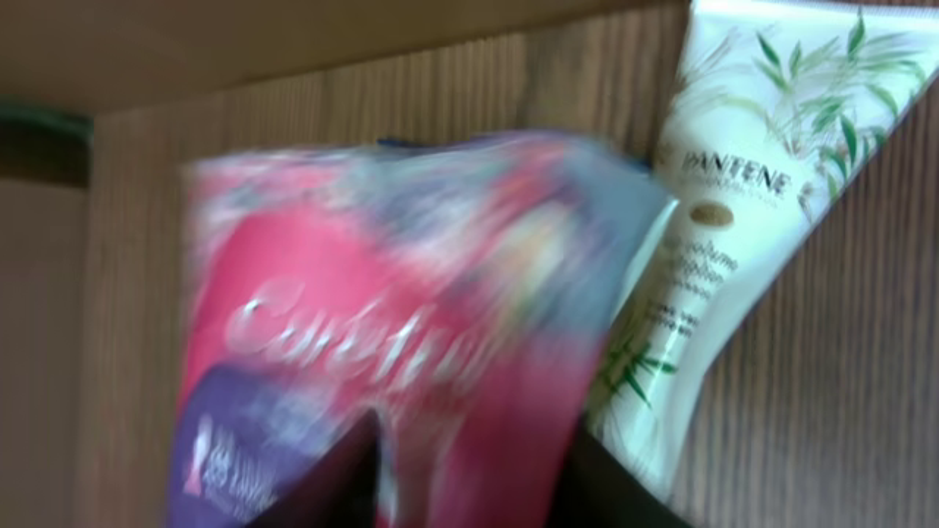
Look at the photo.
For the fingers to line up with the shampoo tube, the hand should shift 0.11 metres to the right.
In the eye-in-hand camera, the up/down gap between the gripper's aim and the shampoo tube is 0.06 metres up.
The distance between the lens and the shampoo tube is 0.16 metres.
